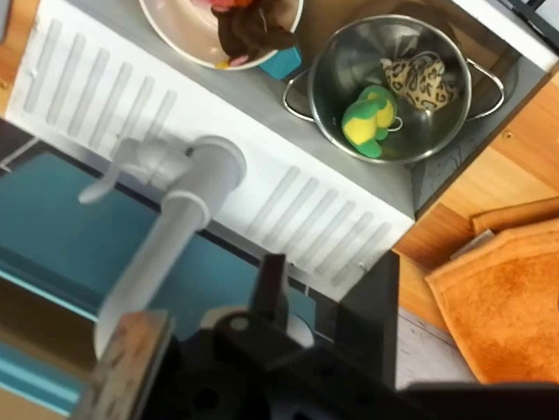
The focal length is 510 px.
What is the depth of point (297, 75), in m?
0.409
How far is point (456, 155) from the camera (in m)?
0.415
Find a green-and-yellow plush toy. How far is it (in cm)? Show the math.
Location: (370, 115)
Edge pixels: (356, 148), (382, 86)
Apparent span = sqrt((382 - 356)^2 + (148 - 86)^2) = 67 px
True span: about 5.9 cm
Distance = focal length * true span / apparent span = 510 * 5.9 / 67 = 44.9 cm
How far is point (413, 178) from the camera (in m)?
0.459
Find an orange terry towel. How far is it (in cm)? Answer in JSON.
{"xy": [497, 285], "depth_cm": 43.4}
